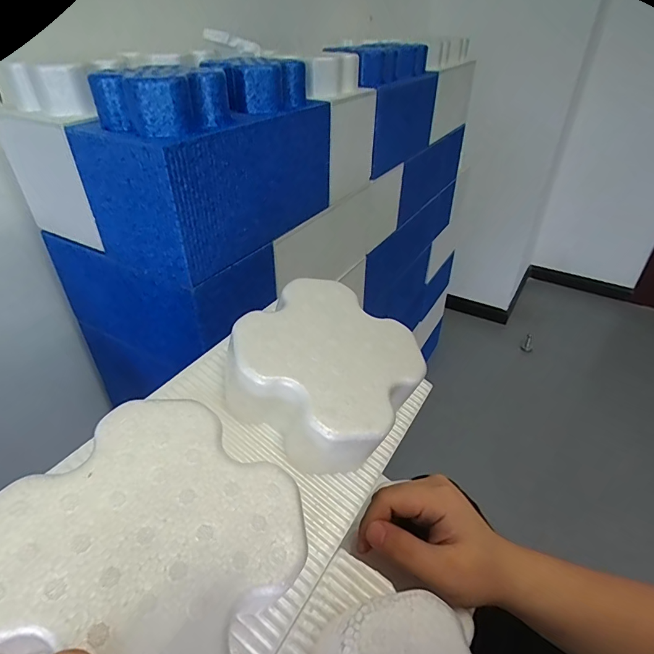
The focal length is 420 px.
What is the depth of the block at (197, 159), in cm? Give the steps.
Opposite edges: (72, 157), (329, 157)
Physical span ≈ 32.7 cm
Apparent span = 329 - 72 = 257 px
Depth = focal length × physical span / apparent span = 420 × 32.7 / 257 = 53.4 cm
